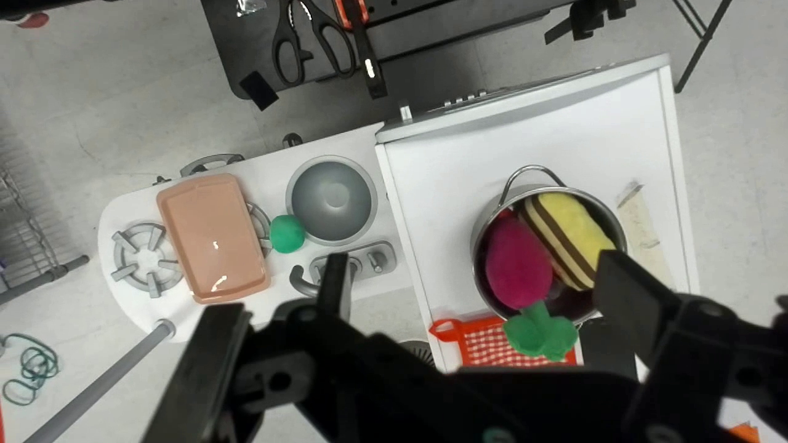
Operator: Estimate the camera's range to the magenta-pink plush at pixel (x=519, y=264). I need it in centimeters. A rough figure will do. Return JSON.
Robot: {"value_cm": 34}
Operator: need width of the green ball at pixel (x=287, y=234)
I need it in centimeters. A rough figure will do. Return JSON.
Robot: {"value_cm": 6}
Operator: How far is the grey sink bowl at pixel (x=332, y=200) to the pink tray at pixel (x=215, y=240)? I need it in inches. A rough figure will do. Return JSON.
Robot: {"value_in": 9}
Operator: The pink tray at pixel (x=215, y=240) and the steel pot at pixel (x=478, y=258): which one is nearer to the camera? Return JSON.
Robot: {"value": "steel pot"}
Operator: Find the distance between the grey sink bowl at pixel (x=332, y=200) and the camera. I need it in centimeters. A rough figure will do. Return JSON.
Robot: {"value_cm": 84}
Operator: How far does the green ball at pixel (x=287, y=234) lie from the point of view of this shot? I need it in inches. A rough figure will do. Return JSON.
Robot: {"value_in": 30}
